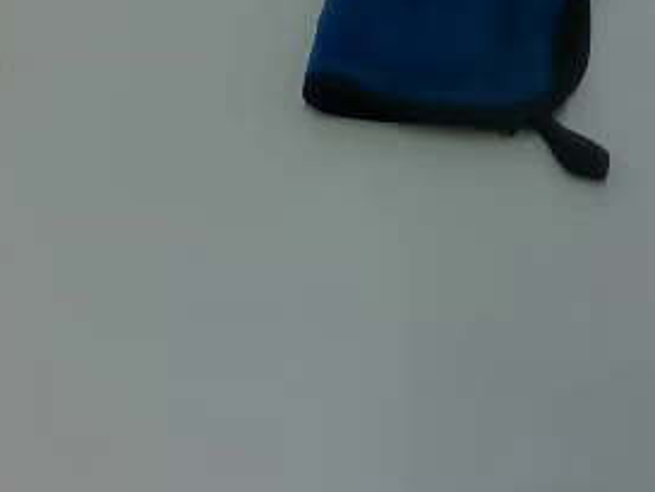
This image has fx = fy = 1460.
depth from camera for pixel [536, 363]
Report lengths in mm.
About 519 millimetres.
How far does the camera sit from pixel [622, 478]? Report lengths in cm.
Close to 49.5 centimetres.
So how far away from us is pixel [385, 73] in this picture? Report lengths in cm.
It's 57.2 centimetres away.
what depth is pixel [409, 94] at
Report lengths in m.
The depth is 0.567 metres.
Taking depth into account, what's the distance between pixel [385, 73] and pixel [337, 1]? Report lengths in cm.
4.3 centimetres or so.
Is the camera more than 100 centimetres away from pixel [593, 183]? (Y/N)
N
